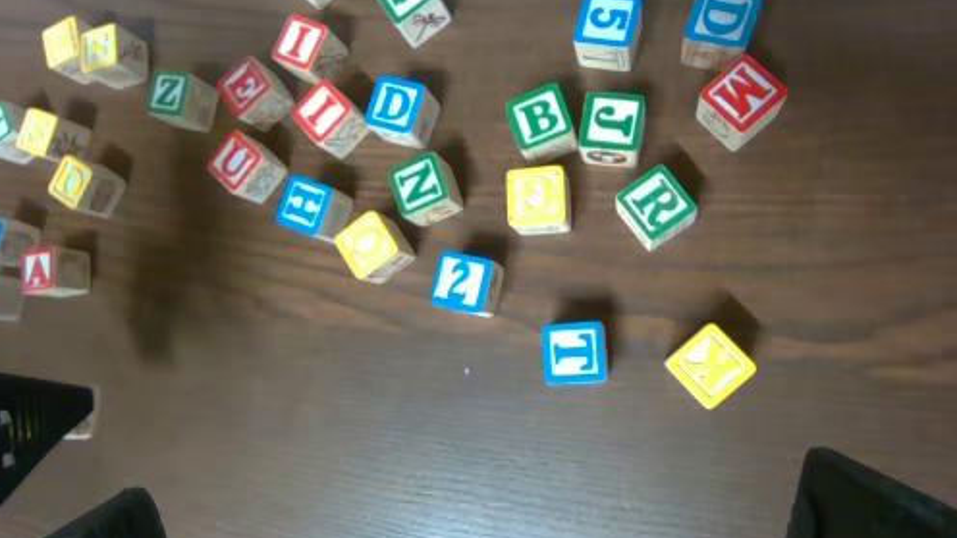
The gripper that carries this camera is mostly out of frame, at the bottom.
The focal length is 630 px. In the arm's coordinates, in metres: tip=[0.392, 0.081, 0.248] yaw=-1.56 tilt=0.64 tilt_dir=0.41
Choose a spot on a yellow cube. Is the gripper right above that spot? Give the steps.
Yellow cube: at (709, 363)
Where the gripper would land: (590, 426)
Offset right in the picture ≈ 0.059 m
Offset up in the picture ≈ 0.031 m
Picture right, in the arm's axes = (cos(yaw), sin(yaw)) = (cos(-1.56), sin(-1.56)) = (0.011, -1.000)
Picture up, in the arm's axes = (-sin(yaw), cos(yaw)) = (1.000, 0.011)
Move = offset right × picture right + offset up × picture up = 0.059 × (0.011, -1.000) + 0.031 × (1.000, 0.011) = (0.032, -0.059) m
Goal = tip + move = (0.392, 0.081) + (0.032, -0.059) = (0.424, 0.022) m
Length of the move = √(0.032² + (-0.059)²) = 0.067 m
Lined up (within 0.02 m)? 0.067 ≥ 0.02, so no
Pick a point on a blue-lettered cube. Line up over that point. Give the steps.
Blue-lettered cube: at (469, 276)
Where the gripper would land: (590, 426)
Offset right in the picture ≈ -0.058 m
Offset up in the picture ≈ 0.079 m
Picture right, in the arm's axes = (cos(yaw), sin(yaw)) = (cos(-1.56), sin(-1.56)) = (0.011, -1.000)
Picture up, in the arm's axes = (-sin(yaw), cos(yaw)) = (1.000, 0.011)
Move = offset right × picture right + offset up × picture up = -0.058 × (0.011, -1.000) + 0.079 × (1.000, 0.011) = (0.078, 0.059) m
Goal = tip + move = (0.392, 0.081) + (0.078, 0.059) = (0.470, 0.140) m
Length of the move = √(0.078² + 0.059²) = 0.098 m
Lined up before the move (within 0.02 m)? 0.098 ≥ 0.02, so no
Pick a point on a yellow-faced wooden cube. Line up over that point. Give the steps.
Yellow-faced wooden cube: at (371, 243)
Where the gripper would land: (590, 426)
Offset right in the picture ≈ -0.116 m
Offset up in the picture ≈ 0.100 m
Picture right, in the arm's axes = (cos(yaw), sin(yaw)) = (cos(-1.56), sin(-1.56)) = (0.011, -1.000)
Picture up, in the arm's axes = (-sin(yaw), cos(yaw)) = (1.000, 0.011)
Move = offset right × picture right + offset up × picture up = -0.116 × (0.011, -1.000) + 0.100 × (1.000, 0.011) = (0.099, 0.117) m
Goal = tip + move = (0.392, 0.081) + (0.099, 0.117) = (0.491, 0.198) m
Length of the move = √(0.099² + 0.117²) = 0.153 m
Lined up before the move (within 0.02 m)? 0.153 ≥ 0.02, so no
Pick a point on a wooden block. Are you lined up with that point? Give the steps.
Wooden block: at (743, 95)
Where the gripper would land: (590, 426)
Offset right in the picture ≈ 0.082 m
Offset up in the picture ≈ 0.161 m
Picture right, in the arm's axes = (cos(yaw), sin(yaw)) = (cos(-1.56), sin(-1.56)) = (0.011, -1.000)
Picture up, in the arm's axes = (-sin(yaw), cos(yaw)) = (1.000, 0.011)
Move = offset right × picture right + offset up × picture up = 0.082 × (0.011, -1.000) + 0.161 × (1.000, 0.011) = (0.162, -0.080) m
Goal = tip + move = (0.392, 0.081) + (0.162, -0.080) = (0.554, 0.001) m
Length of the move = √(0.162² + (-0.080)²) = 0.181 m
Lined up (within 0.02 m)? 0.181 ≥ 0.02, so no
